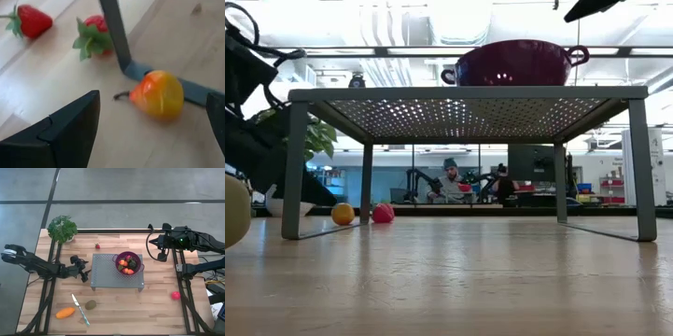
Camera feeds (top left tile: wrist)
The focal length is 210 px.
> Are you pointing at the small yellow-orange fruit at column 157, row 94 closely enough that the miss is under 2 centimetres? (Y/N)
Y
